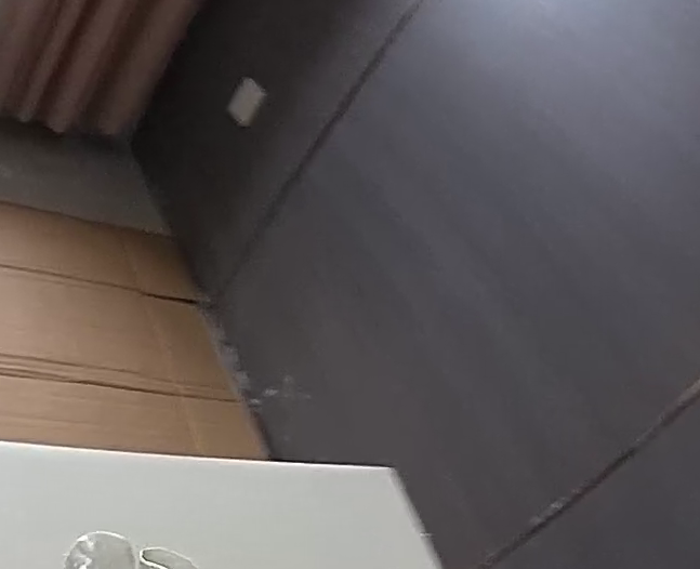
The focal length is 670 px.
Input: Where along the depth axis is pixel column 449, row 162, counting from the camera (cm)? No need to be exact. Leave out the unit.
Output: 96
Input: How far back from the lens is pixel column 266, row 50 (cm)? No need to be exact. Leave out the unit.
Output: 135
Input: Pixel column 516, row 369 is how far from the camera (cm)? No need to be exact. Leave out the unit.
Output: 82
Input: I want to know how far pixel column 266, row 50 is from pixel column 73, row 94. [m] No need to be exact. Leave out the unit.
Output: 0.48
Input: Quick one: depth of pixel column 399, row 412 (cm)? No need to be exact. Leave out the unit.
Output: 93
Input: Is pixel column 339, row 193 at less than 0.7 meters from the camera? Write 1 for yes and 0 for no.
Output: 0
